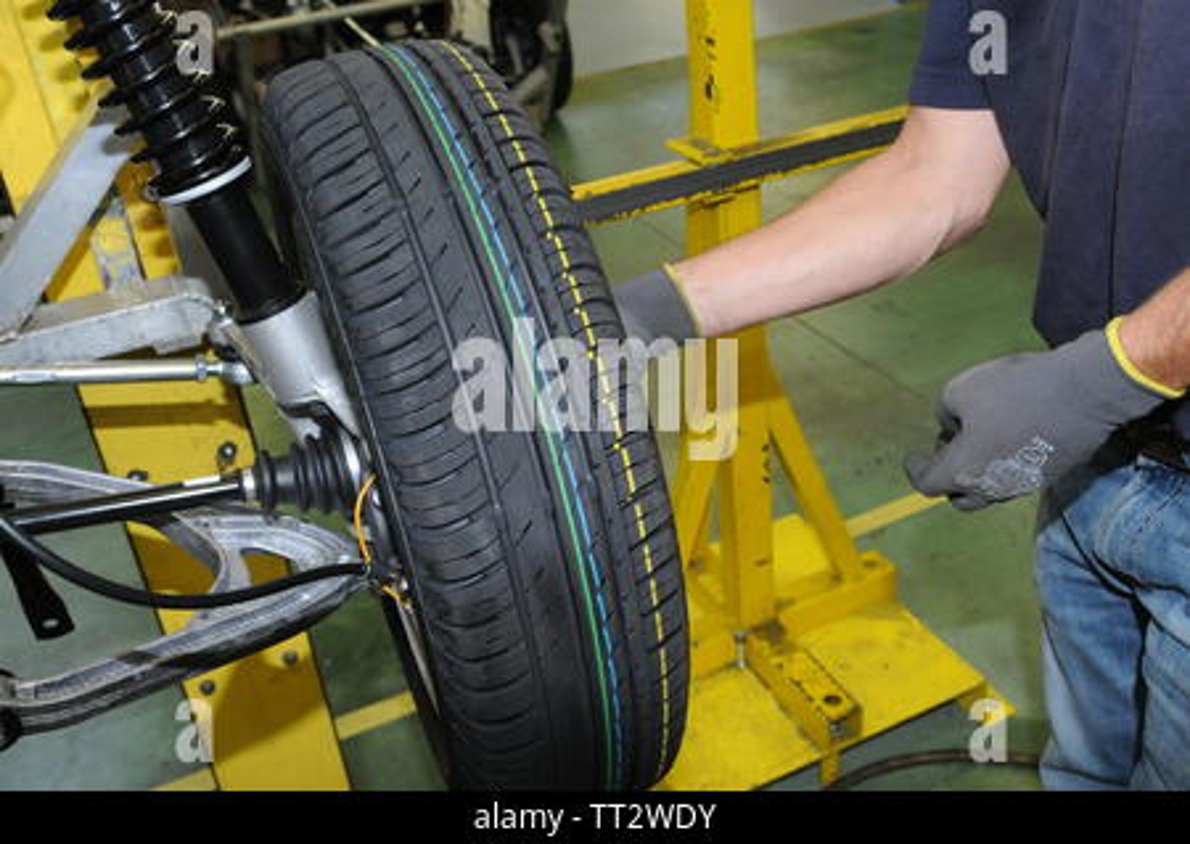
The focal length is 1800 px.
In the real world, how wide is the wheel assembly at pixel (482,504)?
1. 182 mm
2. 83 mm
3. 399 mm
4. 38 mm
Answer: 1.
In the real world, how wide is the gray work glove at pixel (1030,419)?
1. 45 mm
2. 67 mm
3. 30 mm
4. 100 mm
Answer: 4.
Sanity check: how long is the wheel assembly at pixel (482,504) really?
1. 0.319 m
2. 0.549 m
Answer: 2.
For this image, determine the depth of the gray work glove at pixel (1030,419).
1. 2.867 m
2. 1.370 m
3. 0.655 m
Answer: 2.
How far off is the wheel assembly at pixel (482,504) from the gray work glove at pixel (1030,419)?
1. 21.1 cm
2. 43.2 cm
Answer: 2.
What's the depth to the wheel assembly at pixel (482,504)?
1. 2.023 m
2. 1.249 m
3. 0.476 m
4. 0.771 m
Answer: 2.
